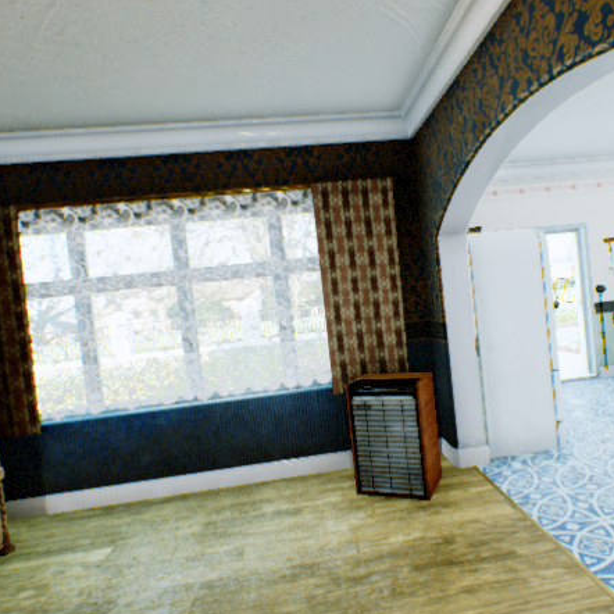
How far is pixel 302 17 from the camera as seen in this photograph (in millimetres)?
2566

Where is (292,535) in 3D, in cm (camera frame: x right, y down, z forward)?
(-8, 157, 307)

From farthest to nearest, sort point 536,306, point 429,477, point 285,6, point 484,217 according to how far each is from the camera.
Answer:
point 484,217 > point 536,306 > point 429,477 > point 285,6

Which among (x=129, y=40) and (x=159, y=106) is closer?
(x=129, y=40)

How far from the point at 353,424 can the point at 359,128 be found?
2.61 meters

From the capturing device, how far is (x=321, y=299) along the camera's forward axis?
7646 cm

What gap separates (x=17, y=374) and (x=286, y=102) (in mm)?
3153

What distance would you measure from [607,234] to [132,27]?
21.3ft

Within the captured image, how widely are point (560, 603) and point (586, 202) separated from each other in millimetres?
5836

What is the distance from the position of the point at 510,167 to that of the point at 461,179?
3.55 meters

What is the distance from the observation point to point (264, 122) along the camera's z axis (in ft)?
13.0

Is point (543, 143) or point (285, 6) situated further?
point (543, 143)

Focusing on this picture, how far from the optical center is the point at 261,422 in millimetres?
4098

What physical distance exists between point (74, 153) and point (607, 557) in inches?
190

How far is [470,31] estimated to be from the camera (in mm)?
2534

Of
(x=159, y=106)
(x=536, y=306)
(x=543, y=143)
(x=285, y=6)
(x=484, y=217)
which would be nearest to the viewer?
(x=285, y=6)

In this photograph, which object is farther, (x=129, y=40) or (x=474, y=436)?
(x=474, y=436)

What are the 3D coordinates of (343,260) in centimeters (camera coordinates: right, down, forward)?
(35, -42, 399)

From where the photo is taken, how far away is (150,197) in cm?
395

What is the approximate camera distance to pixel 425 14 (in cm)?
258

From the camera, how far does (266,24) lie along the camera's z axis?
262 cm

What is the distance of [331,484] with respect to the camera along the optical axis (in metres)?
3.82

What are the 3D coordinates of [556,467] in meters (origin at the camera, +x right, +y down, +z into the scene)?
(2.08, 1.33, 3.48)
